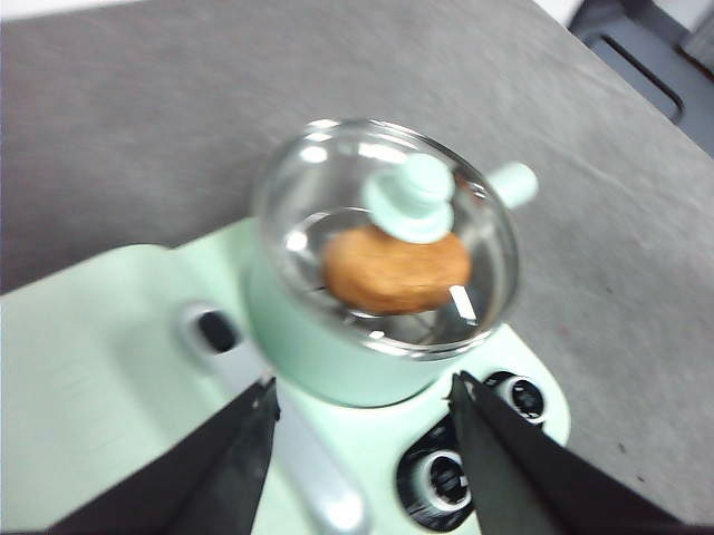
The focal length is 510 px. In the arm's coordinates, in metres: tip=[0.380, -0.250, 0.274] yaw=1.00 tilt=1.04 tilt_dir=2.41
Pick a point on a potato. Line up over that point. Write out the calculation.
Potato: at (395, 271)
Going straight down, the gripper lands at: (284, 526)
Error right in the image ~ 0.043 m
Error up in the image ~ 0.120 m
Image right, in the arm's axes = (cos(yaw), sin(yaw)) = (cos(1.00), sin(1.00)) = (0.540, 0.841)
Image up, in the arm's axes = (-sin(yaw), cos(yaw)) = (-0.841, 0.540)
Move = error right * image right + error up * image up = 0.043 * (0.540, 0.841) + 0.120 * (-0.841, 0.540) = (-0.078, 0.101) m
Target = tip + move = (0.380, -0.250) + (-0.078, 0.101) = (0.302, -0.149) m
Distance to move = sqrt((-0.078)**2 + 0.101**2) = 0.128 m
Already lined up (within 0.02 m)? 0.128 >= 0.02, so no
